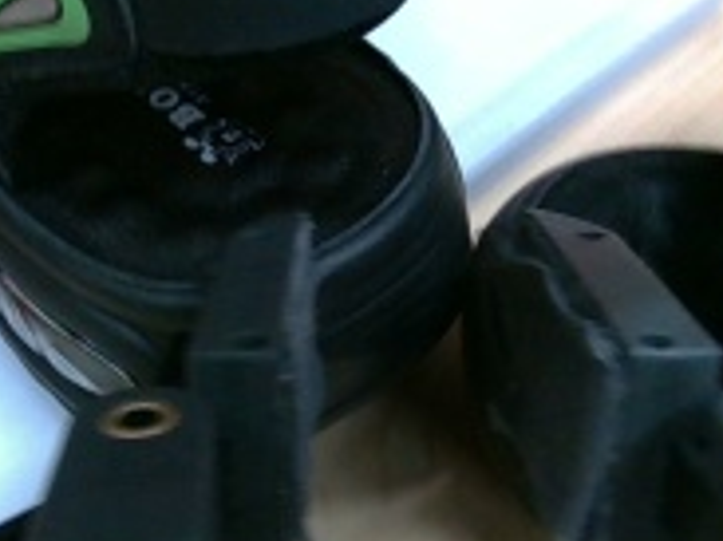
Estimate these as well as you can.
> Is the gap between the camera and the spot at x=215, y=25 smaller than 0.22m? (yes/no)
yes
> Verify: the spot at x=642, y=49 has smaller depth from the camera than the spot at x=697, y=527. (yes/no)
no
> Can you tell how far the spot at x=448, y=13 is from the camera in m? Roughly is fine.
0.19m
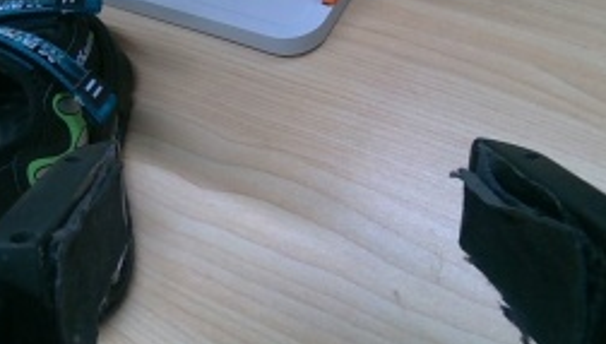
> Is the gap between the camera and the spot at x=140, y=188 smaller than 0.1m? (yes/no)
no
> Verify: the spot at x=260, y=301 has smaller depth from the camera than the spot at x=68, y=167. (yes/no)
no
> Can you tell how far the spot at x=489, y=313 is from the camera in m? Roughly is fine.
0.20m
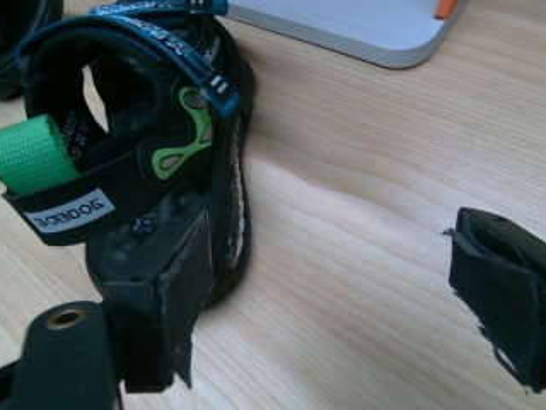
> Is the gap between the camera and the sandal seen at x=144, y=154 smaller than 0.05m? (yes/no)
no
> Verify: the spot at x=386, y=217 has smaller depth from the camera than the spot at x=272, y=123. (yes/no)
yes
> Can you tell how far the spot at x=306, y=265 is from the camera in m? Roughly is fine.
0.17m
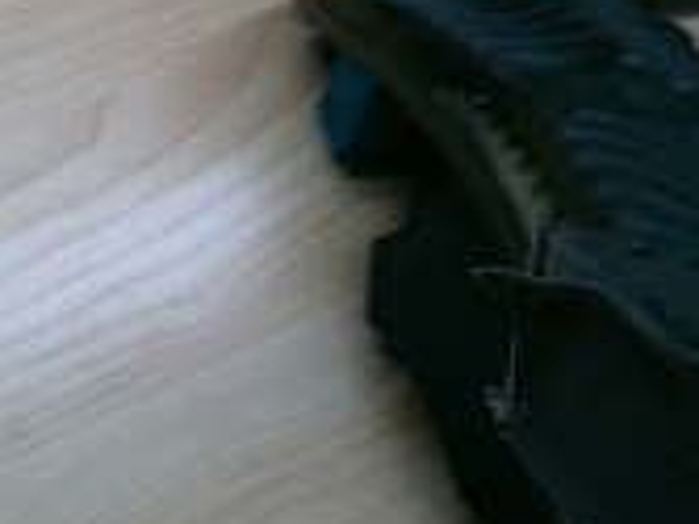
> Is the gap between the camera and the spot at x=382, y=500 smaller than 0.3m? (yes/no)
yes
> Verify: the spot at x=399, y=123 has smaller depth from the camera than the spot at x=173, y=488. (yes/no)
no
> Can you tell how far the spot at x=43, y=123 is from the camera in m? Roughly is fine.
0.24m
